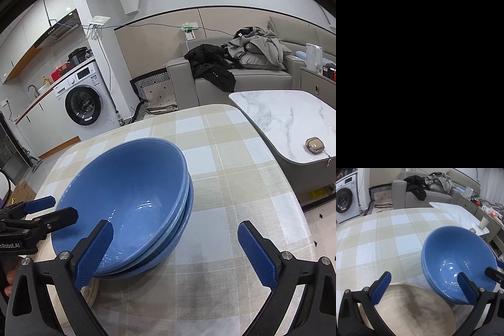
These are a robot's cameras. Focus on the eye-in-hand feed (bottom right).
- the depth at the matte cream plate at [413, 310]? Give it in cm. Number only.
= 17.1
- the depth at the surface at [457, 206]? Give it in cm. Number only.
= 123.3
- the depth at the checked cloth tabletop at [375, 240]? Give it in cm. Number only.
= 30.4
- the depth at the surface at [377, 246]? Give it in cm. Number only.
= 29.5
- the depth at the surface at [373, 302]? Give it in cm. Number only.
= 5.7
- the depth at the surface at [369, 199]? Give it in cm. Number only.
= 161.0
